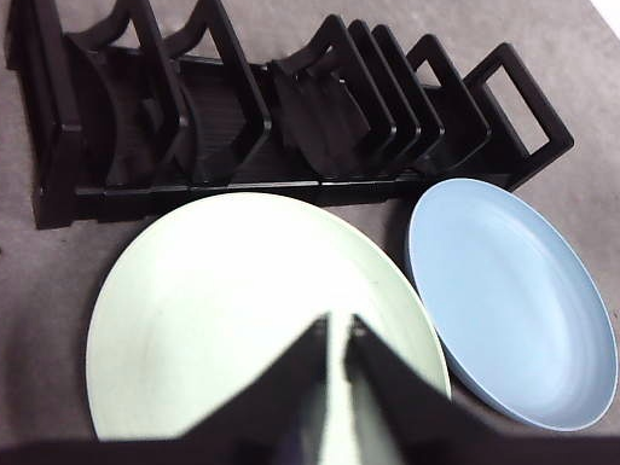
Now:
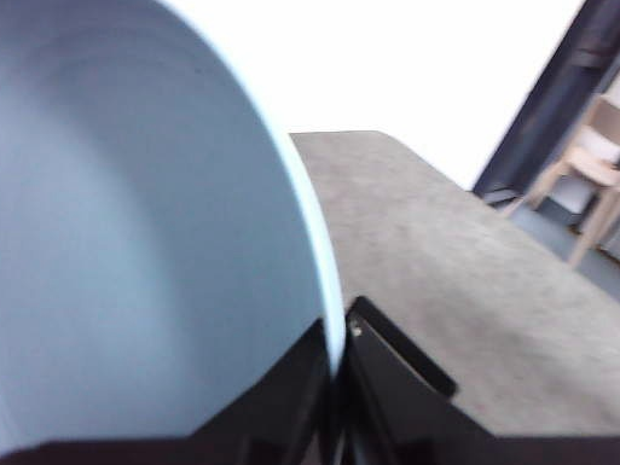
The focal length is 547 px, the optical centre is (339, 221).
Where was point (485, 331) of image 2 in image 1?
[599, 153]
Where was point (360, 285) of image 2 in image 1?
hidden
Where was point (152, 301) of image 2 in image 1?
out of view
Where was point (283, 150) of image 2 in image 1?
out of view
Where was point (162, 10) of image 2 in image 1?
out of view
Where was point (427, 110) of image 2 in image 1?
out of view
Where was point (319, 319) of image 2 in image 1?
on the gripper
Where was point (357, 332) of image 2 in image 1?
on the gripper
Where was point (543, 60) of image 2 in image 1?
out of view
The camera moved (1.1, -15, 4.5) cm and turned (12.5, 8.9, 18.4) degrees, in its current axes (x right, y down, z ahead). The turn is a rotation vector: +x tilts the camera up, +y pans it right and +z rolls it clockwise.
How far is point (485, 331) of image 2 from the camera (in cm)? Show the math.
In image 1: (599, 153)
Lens distortion: small
With the camera's turn undone = (599, 153) rotated by (-12.5, -8.9, -18.4) degrees = (486, 211)
Shift in y = 211 - 331 = -120 px
Pixels from centre = 211 - 221 = -10 px
Depth = (focal length · move down - pixels from centre · move ahead) / shift = (547 · (-15) - (-10) · 4.5) / (-120) = (-8205 - (-45)) / (-120) = -8160 / (-120) = 68.0 cm
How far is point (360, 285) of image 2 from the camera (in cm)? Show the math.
In image 1: hidden, so can't triangulate
Estimated depth ≈ 66.9 cm
